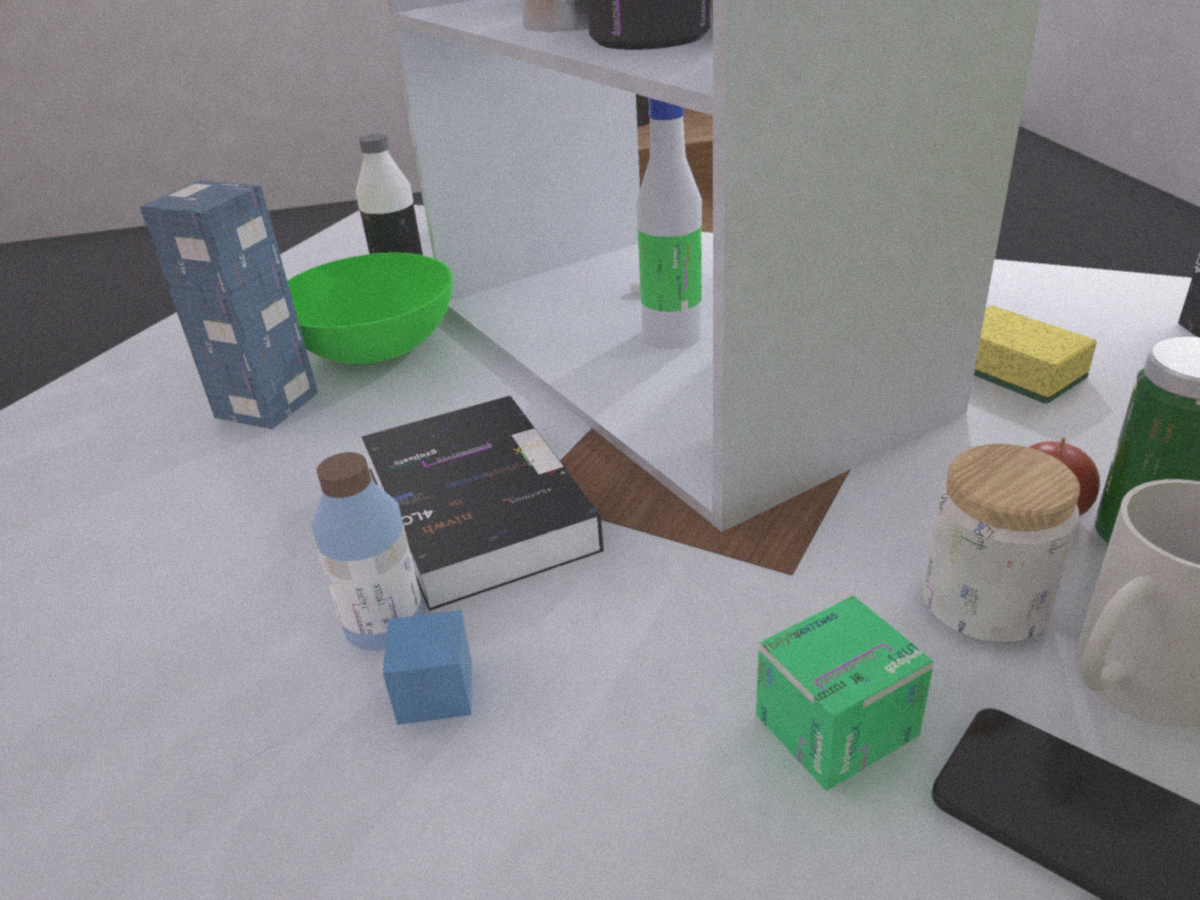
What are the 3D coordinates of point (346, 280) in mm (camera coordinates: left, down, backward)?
(280, -187, -1016)

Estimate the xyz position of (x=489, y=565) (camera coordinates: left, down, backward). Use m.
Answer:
(0.077, 0.080, -0.637)

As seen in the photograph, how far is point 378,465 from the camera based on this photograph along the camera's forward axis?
725 mm

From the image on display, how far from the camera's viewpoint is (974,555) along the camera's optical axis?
541 mm

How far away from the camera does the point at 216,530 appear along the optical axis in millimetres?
726

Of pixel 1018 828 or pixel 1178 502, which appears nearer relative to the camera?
pixel 1018 828

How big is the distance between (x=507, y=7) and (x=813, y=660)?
0.656m

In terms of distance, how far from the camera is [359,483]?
55.1cm

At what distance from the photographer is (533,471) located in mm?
704

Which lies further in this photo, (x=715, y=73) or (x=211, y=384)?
(x=211, y=384)

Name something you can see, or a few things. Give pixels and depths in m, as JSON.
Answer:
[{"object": "bottle", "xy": [669, 236], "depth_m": 0.836}]

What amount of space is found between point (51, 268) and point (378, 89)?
1501mm

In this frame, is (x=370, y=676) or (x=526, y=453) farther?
(x=526, y=453)

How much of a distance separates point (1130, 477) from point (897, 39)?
318 millimetres

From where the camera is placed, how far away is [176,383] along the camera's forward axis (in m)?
0.937

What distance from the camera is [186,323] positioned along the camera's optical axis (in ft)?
2.669

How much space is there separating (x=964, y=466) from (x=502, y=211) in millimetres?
628

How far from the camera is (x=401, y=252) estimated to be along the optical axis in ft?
3.374
